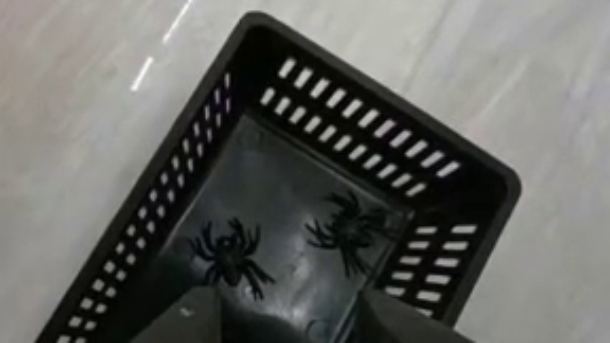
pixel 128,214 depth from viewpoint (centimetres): 21
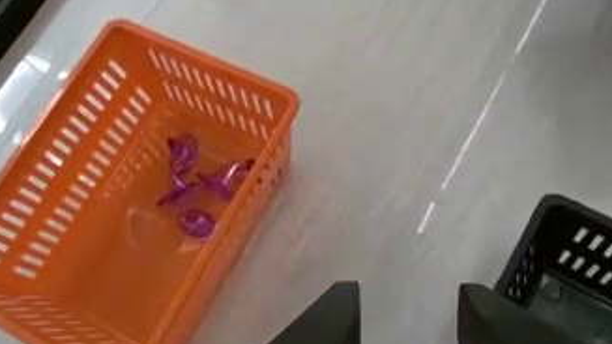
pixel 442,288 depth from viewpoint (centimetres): 29
